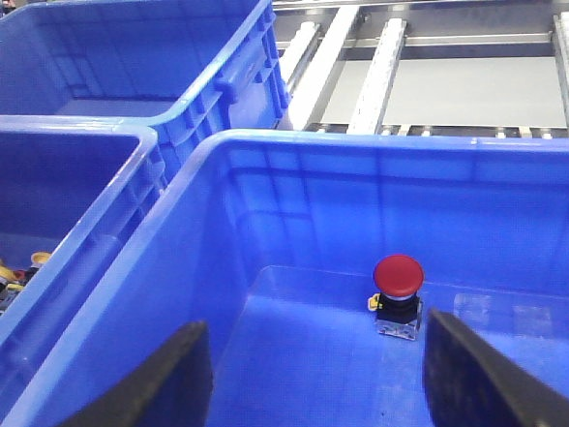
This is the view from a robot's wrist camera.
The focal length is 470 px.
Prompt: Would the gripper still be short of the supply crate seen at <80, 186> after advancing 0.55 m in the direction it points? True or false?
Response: false

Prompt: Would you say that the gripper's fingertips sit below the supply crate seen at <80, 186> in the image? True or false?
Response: True.

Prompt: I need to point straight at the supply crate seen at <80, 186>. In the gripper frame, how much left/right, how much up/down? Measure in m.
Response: Shift 0.221 m left and 0.059 m down.

